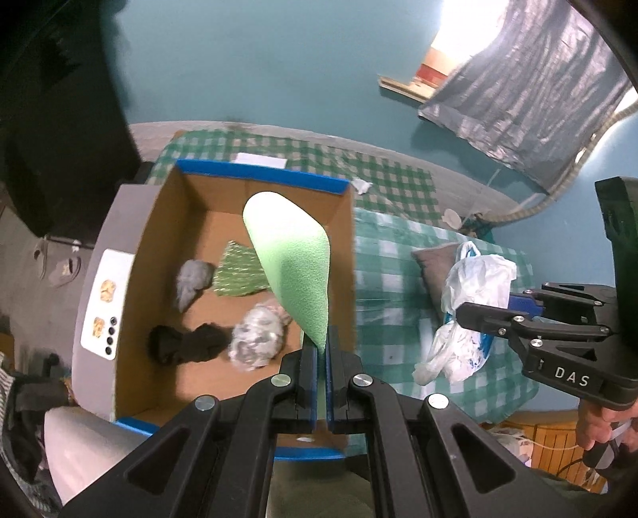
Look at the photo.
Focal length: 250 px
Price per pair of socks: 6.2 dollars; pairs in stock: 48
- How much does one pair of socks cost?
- 6.2 dollars
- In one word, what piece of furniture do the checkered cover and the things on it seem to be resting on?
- Table
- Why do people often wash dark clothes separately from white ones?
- Dye from dark clothes can run and stain the white ones.
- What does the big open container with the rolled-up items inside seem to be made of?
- Cardboard
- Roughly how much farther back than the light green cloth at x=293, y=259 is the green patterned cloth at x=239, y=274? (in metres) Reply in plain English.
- About 0.199 metres.
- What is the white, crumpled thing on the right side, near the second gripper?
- A plastic bag
